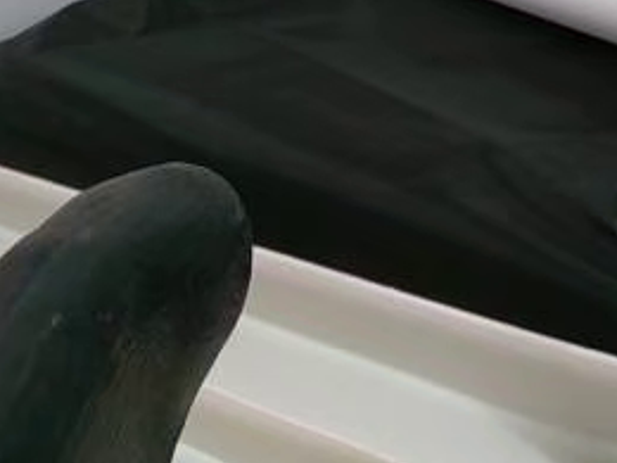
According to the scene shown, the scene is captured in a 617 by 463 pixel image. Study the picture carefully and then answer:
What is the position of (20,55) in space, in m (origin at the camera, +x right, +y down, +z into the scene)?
(-0.146, -0.092, 0.508)

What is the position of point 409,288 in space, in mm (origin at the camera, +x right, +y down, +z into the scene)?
(34, 18, 317)

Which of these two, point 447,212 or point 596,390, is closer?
point 596,390

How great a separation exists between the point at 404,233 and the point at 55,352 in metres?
0.280

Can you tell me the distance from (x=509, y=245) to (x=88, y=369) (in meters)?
0.272

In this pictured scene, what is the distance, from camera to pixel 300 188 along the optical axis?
380 millimetres

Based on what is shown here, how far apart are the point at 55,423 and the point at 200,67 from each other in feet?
1.373

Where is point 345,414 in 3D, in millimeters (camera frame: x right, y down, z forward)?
(11, 51, 278)

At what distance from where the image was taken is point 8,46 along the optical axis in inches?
20.58

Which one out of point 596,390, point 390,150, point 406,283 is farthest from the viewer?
point 390,150

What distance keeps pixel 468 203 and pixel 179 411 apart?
27.8 cm

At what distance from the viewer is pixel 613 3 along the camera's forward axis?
1.409 ft

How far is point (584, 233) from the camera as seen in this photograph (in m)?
0.326

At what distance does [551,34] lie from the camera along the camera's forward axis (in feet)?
1.506

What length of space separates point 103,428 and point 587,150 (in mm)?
330

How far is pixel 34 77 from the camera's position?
1.595 feet

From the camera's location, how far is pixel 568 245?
1.058 ft

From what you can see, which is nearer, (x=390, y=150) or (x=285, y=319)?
(x=285, y=319)

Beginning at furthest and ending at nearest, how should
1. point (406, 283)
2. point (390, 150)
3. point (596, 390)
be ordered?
1. point (390, 150)
2. point (406, 283)
3. point (596, 390)

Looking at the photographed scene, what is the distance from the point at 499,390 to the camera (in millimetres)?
271

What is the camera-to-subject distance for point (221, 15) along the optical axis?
0.525m
